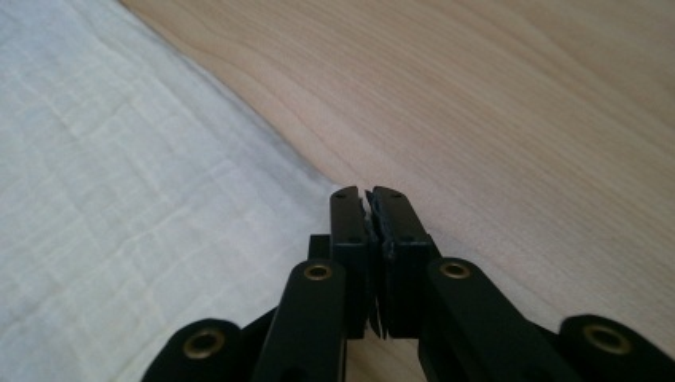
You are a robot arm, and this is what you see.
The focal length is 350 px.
**Question:** Could you estimate how far the spot at <457, 132> is from the camera? Don't use digits.
**Answer:** one hundred thirty-eight millimetres

**Question:** Could you estimate how far the spot at <615, 271> is from the camera? Don't use digits.
**Answer:** one hundred thirteen millimetres

**Question:** Could you estimate how far the spot at <42, 37> is from the camera? Don't use digits.
**Answer:** one hundred eighty-one millimetres

**Question:** Could you estimate how far the spot at <674, 239> is from the camera? Don't use digits.
**Answer:** one hundred sixteen millimetres

**Question:** Could you estimate how far the spot at <37, 105> is from the camera? Don't use digits.
**Answer:** one hundred sixty-one millimetres

**Question:** Could you estimate how far the spot at <651, 145> is from the camera? Don't use digits.
**Answer:** one hundred thirty millimetres

